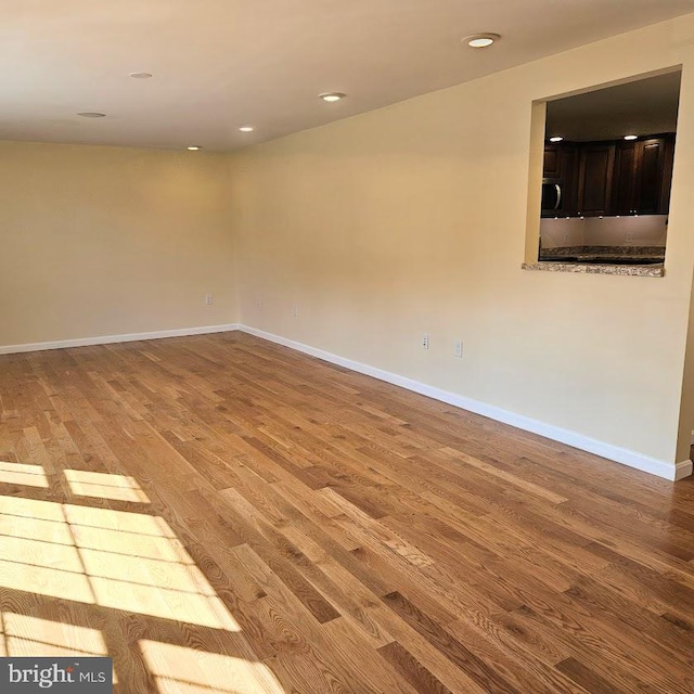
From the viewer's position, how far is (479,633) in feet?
6.28

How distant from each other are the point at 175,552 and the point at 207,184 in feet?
18.9

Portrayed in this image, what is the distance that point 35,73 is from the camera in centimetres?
348

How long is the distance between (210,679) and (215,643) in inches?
6.2

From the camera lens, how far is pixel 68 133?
5.66 meters

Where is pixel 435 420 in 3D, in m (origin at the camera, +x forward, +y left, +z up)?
(4.06, -0.62, -0.51)

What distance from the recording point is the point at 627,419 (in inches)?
128

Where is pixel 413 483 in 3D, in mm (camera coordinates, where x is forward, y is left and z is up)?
(3070, -354, -723)

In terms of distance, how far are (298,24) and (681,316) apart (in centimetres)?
237

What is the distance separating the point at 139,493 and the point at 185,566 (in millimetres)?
793

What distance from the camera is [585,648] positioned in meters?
1.83

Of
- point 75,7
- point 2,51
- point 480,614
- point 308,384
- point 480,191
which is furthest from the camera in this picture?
point 308,384

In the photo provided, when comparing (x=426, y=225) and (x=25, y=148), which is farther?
(x=25, y=148)

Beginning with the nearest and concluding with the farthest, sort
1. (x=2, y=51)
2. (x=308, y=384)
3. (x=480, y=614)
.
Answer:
1. (x=480, y=614)
2. (x=2, y=51)
3. (x=308, y=384)

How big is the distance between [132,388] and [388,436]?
2.44 meters

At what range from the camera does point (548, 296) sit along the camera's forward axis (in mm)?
3598

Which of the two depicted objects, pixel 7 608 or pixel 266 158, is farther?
pixel 266 158

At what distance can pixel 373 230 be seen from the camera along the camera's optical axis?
502cm

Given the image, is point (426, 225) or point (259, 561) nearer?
point (259, 561)

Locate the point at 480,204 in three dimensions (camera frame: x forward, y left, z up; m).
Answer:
(3.97, -0.92, 0.98)

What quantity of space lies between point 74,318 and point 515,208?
5.27 meters

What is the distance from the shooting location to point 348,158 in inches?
205

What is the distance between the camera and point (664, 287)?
2.98 meters
